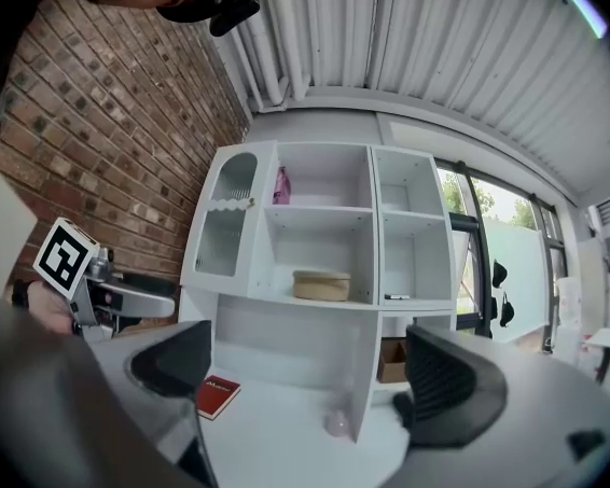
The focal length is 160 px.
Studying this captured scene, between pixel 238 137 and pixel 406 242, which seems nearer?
pixel 406 242

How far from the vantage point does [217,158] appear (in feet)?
2.127

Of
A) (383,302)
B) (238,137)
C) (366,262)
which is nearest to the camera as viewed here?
(383,302)

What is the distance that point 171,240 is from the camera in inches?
23.59

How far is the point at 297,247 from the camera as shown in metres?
0.768

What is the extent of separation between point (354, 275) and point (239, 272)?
48.2 cm

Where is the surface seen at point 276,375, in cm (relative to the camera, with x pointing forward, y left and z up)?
(70.2, 15.5, -68.3)

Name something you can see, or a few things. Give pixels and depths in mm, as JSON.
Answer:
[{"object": "tissues", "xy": [282, 185], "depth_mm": 705}]

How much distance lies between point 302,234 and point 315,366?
2.207 feet

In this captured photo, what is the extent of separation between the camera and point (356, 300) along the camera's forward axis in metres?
0.607

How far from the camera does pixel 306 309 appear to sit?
776 mm

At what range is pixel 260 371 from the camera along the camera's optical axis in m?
0.715

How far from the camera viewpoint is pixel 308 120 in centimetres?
111.4

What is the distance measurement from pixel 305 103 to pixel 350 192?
94.0 centimetres

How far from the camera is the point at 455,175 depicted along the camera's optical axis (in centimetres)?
128.9

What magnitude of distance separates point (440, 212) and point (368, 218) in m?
0.297

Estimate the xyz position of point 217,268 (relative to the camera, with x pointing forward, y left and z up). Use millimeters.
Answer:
(663, 385, -107)

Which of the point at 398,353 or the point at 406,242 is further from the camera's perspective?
the point at 406,242
